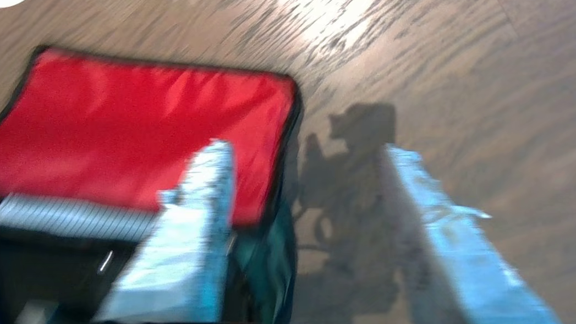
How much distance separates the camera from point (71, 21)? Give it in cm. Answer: Roughly 40.0 centimeters from the viewpoint.
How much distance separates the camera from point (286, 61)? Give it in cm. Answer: Roughly 38.4 centimeters from the viewpoint.
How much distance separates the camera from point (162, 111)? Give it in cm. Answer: Roughly 37.7 centimeters from the viewpoint.
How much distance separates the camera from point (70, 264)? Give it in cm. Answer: Roughly 31.3 centimeters from the viewpoint.
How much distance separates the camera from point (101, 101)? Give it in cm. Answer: Roughly 38.8 centimeters from the viewpoint.
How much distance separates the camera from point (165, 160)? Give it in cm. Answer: Roughly 32.1 centimeters from the viewpoint.
